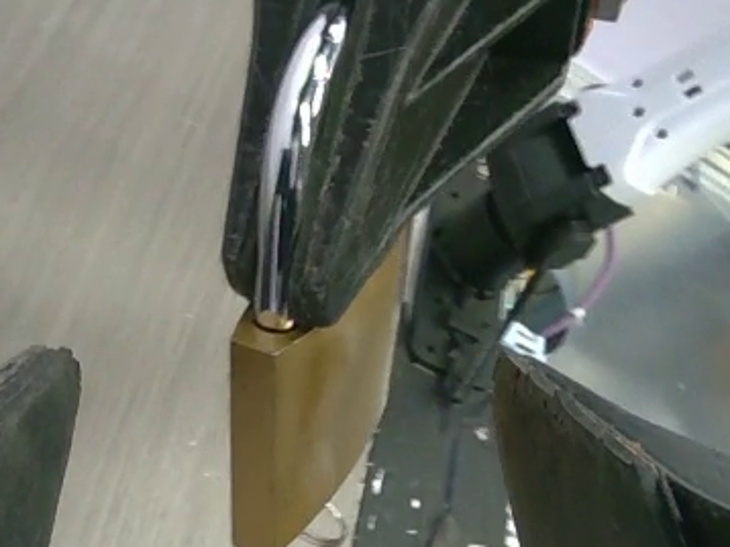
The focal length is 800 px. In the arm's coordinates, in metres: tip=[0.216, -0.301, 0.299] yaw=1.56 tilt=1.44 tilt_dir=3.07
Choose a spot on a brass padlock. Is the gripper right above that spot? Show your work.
Brass padlock: at (313, 407)
Going straight down, the gripper lands at: (283, 361)
Gap right in the image: about 0.004 m
Gap up in the image: about -0.010 m
Image right, in the arm's axes = (cos(yaw), sin(yaw)) = (cos(1.56), sin(1.56)) = (0.011, 1.000)
Image up, in the arm's axes = (-sin(yaw), cos(yaw)) = (-1.000, 0.011)
Move = gap right * image right + gap up * image up = 0.004 * (0.011, 1.000) + (-0.010) * (-1.000, 0.011) = (0.010, 0.004) m
New position = tip + move = (0.216, -0.301) + (0.010, 0.004) = (0.226, -0.297) m
Distance to move = sqrt(0.010^2 + 0.004^2) = 0.011 m
Lined up (within 0.02 m)? 0.011 < 0.02, so yes
